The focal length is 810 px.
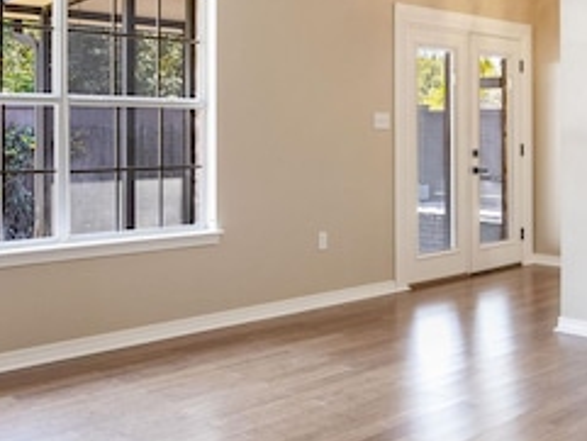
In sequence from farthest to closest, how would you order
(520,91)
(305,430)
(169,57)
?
(520,91), (169,57), (305,430)

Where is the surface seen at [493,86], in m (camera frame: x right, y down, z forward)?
(1.74, -1.17, 6.88)

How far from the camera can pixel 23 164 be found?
4392 mm

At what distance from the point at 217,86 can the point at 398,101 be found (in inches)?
65.3

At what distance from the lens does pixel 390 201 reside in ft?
20.0

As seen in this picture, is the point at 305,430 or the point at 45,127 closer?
the point at 305,430

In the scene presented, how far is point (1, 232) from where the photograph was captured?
14.3 ft

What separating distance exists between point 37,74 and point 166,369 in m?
1.70

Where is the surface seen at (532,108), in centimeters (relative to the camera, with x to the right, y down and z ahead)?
(217, -102, 720)

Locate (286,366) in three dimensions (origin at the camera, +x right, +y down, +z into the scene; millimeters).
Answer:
(-30, 738, 4242)

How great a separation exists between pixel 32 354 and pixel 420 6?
3763 millimetres

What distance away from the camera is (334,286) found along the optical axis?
577cm

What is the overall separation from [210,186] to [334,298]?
1.30 m

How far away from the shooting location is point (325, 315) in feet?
17.8

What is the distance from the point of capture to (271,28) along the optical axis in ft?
17.2

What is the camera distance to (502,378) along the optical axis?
397cm

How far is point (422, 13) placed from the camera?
20.3 ft

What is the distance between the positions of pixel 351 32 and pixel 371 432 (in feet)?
10.7

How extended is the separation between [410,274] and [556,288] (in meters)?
1.13

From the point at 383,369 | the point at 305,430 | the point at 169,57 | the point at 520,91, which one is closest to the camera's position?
the point at 305,430

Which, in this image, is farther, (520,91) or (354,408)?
(520,91)

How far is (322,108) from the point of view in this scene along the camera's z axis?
557 centimetres
